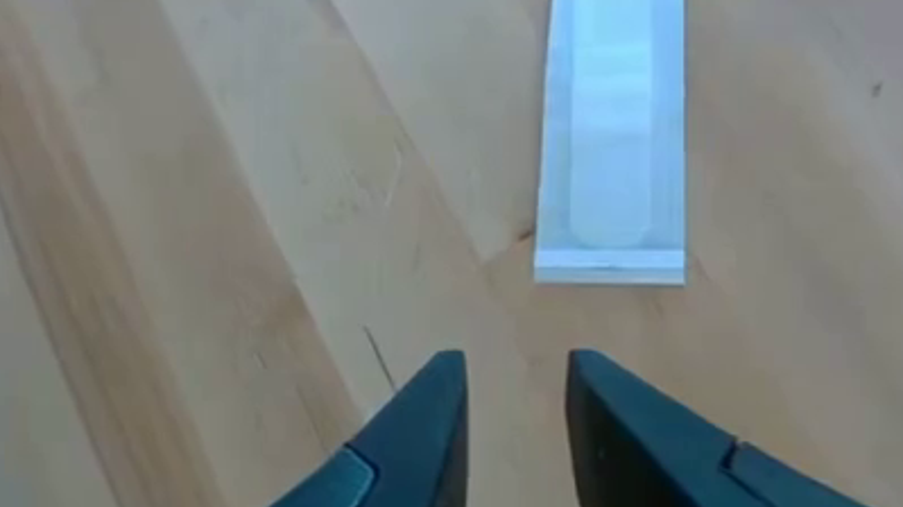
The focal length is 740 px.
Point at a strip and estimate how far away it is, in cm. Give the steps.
Position in the image: (614, 107)
Edges: (544, 107), (684, 107)
Apparent size = 684 − 544 = 140 px
True size ≈ 3.4 cm
Distance from the camera = focal length × true size / apparent size = 740 × 3.4 / 140 = 18.0 cm
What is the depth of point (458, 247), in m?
0.184
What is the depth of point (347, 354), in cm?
18.7
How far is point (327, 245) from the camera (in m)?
0.194
